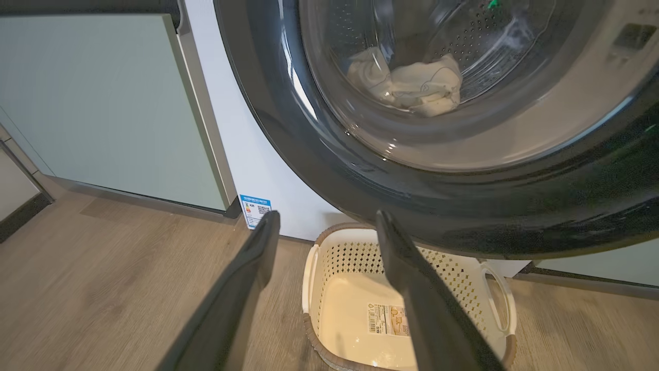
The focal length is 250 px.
| the white washing machine at (257, 154) to the surface at (194, 245) straight line | 35.3 centimetres |
| the basket at (339, 257) rearward offset from the white washing machine at (257, 154) | 7.9 centimetres |
| farther target (the surface at (467, 147), the surface at (461, 288)) | the surface at (461, 288) |
| the surface at (342, 17) depth from viewpoint | 33.7 centimetres |
| farther item, the surface at (185, 94) vs the surface at (194, 245) | the surface at (194, 245) |
| distance between the surface at (467, 147) and the basket at (339, 257) | 31.0 centimetres |
| distance from camera to the surface at (262, 317) | 49.7 centimetres |
| camera depth of the surface at (88, 285) | 53.9 centimetres |
